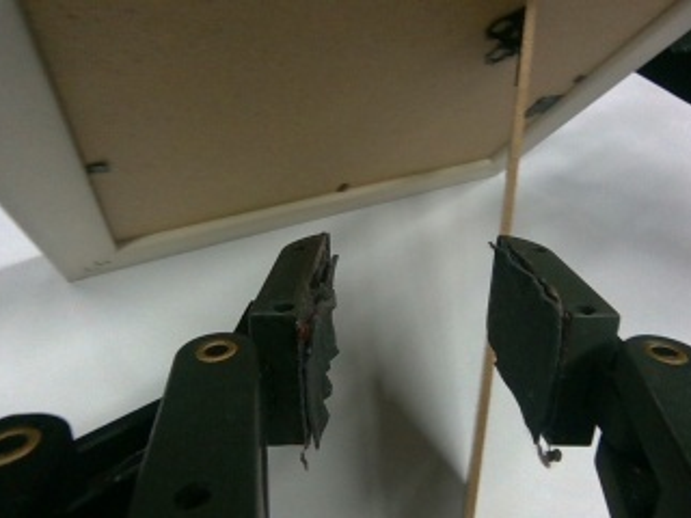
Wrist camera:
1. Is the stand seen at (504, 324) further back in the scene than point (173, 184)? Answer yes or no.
no
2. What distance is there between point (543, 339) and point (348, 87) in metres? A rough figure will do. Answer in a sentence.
A straight line from point (543, 339) to point (348, 87) would be 0.11 m long.
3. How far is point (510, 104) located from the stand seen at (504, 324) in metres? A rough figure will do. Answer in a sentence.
As the crow flies, point (510, 104) to the stand seen at (504, 324) is 0.15 m.
